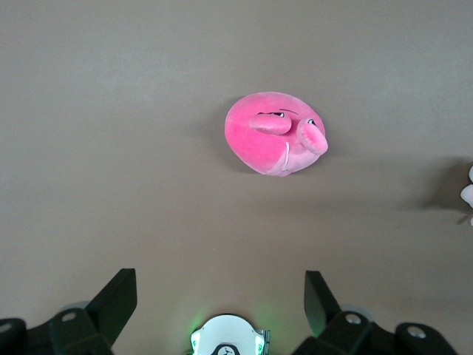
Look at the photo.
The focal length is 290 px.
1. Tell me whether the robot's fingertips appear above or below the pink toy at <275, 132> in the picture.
below
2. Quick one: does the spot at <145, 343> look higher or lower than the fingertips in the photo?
lower
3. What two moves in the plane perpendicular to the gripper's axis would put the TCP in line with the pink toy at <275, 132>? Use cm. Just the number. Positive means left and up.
[-6.4, 10.9]
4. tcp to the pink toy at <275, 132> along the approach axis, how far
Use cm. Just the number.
26.8
